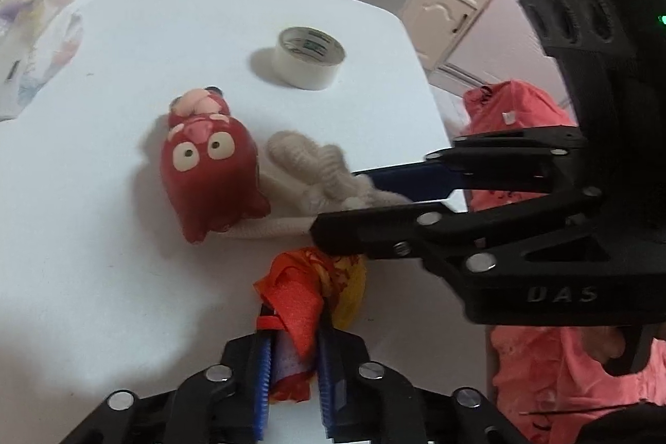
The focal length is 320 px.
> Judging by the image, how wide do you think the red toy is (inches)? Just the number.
1.5
